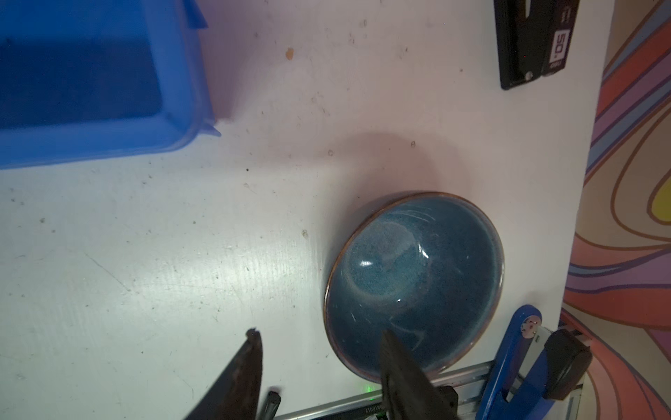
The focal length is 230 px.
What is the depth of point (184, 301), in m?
0.204
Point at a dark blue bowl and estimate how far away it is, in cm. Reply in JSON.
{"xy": [413, 276], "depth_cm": 23.4}
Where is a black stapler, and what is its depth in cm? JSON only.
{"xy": [534, 40], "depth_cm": 18.7}
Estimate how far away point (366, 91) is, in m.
0.196
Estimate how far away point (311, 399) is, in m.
0.252
